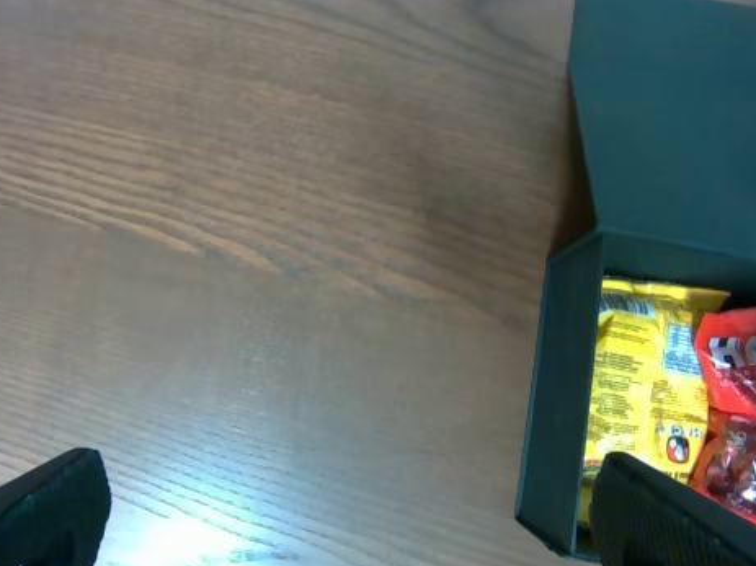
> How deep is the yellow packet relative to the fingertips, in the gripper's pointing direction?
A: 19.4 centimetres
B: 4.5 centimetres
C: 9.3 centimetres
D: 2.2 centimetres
A
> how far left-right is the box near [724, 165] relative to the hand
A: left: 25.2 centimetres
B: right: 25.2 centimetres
B
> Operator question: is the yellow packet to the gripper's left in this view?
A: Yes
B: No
B
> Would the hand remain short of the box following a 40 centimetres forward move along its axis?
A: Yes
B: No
B
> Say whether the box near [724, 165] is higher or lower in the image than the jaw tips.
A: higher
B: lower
A
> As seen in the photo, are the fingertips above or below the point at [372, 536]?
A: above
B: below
A
